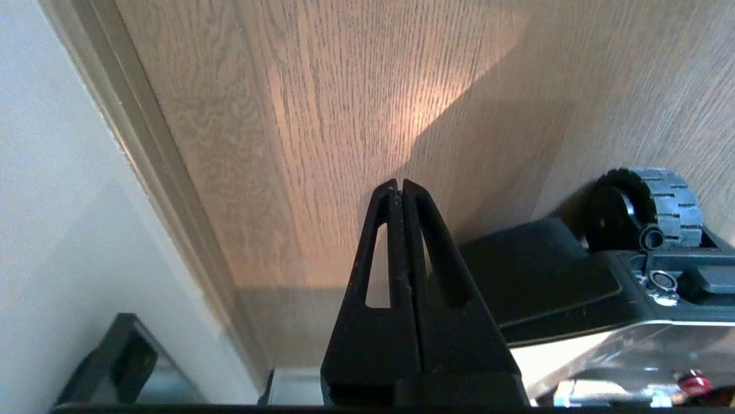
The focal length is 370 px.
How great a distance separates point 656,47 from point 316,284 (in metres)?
0.582

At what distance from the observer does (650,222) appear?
418 millimetres

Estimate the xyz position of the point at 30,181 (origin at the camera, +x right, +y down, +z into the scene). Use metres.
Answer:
(-0.265, -0.026, 0.296)

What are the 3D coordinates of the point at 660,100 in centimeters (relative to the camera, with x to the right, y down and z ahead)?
(34.6, -13.4, 43.8)

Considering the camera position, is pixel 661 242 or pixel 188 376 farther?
pixel 188 376

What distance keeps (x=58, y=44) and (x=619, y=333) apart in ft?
1.763

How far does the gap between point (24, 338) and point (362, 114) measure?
14.91 inches

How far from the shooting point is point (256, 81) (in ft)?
1.390

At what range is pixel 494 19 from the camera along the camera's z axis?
379 millimetres

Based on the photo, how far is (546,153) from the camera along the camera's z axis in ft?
1.613

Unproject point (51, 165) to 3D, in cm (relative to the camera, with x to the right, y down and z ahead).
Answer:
(-26.4, -4.2, 31.5)

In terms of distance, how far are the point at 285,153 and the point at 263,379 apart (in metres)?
0.611

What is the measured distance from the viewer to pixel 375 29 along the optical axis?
1.268 ft

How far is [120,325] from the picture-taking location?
36.1 centimetres

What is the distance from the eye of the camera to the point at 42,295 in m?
0.316

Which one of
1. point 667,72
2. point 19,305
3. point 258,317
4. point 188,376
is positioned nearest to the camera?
point 19,305

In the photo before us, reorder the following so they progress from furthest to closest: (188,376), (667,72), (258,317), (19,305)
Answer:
(258,317) → (188,376) → (667,72) → (19,305)

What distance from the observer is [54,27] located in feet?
1.017

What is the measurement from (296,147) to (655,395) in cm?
52.7

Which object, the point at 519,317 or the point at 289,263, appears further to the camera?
the point at 289,263

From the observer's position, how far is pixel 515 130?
1.538ft

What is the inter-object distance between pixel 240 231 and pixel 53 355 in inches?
11.46

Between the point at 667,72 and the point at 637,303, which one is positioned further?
the point at 667,72
